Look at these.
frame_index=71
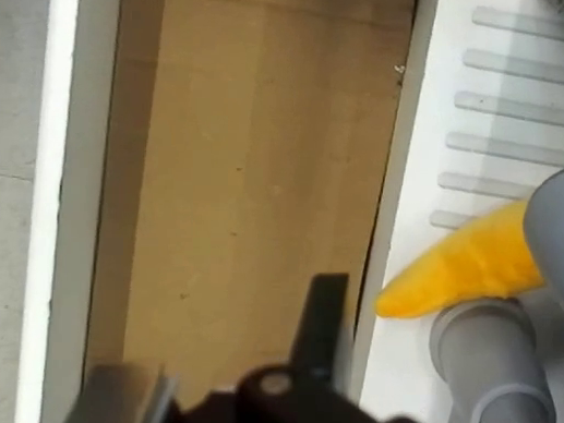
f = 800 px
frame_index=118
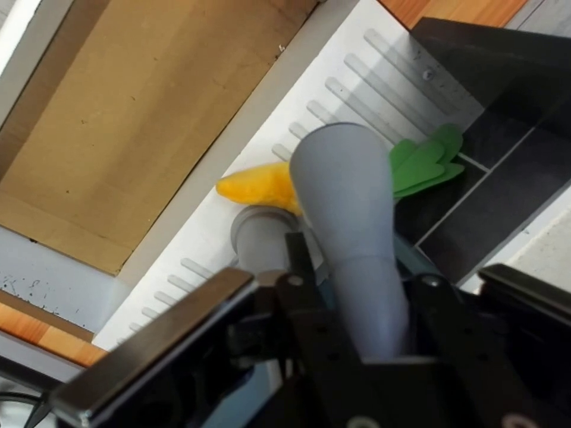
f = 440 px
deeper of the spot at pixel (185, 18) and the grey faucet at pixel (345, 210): spot at pixel (185, 18)
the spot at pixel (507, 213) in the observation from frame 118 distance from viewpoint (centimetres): 25.0
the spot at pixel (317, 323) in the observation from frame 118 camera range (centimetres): 10.0
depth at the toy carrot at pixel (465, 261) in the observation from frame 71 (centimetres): 33.3
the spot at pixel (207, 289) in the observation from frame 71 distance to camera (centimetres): 46.7
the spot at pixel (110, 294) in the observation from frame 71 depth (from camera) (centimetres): 46.6
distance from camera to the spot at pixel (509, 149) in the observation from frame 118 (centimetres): 27.5
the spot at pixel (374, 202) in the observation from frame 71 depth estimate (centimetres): 46.2
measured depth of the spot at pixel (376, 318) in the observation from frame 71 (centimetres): 37.4
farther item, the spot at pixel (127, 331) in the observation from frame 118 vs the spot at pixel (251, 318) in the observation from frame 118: spot at pixel (127, 331) in the observation from frame 118
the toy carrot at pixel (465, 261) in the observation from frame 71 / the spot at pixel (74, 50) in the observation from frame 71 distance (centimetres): 18.7
